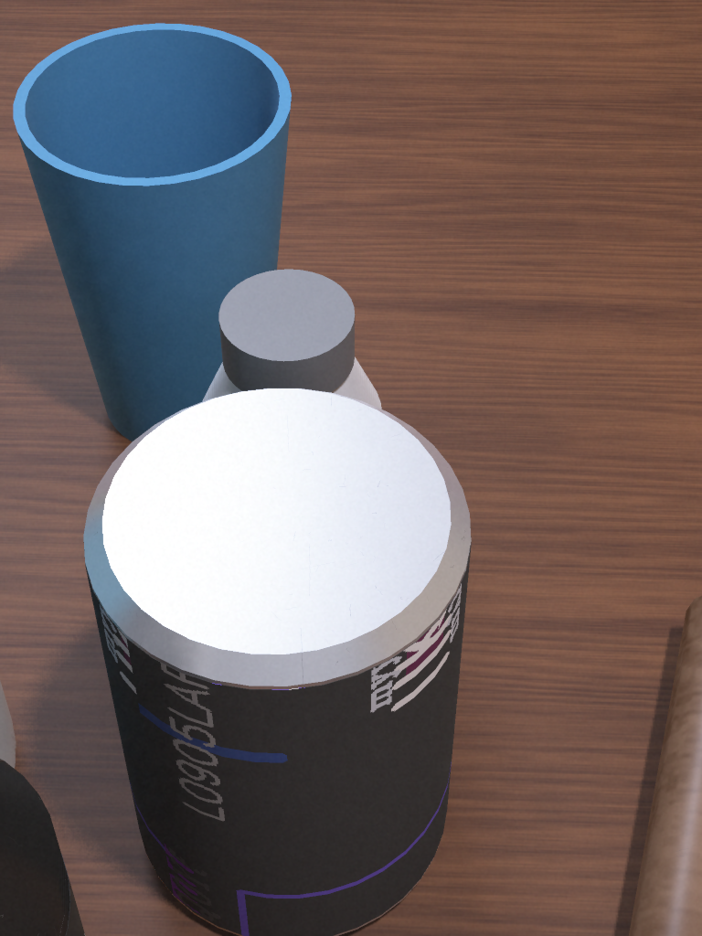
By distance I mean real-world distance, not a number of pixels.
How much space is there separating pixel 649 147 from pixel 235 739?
1.106 ft

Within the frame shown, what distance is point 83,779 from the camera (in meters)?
0.381

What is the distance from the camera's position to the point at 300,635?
27.5cm

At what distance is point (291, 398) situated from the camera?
12.38 inches

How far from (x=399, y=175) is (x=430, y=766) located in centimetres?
27.3

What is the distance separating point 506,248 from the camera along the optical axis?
1.691 feet

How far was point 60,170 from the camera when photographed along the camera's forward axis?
37.2cm

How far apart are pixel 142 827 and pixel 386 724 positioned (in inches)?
3.39

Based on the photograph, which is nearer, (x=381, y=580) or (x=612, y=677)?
(x=381, y=580)

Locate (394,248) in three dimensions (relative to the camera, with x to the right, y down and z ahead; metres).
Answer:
(0.014, -0.073, 0.516)

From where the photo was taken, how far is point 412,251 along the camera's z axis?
514 mm

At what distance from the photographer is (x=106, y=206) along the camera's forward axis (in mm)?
375

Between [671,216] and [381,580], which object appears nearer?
[381,580]

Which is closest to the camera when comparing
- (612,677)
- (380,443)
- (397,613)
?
(397,613)

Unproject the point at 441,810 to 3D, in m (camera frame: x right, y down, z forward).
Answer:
(0.021, 0.078, 0.352)

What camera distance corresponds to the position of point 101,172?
1.420ft

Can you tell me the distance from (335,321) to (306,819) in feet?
0.352

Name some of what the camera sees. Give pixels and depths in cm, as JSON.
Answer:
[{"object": "cup", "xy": [164, 229], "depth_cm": 38.0}]
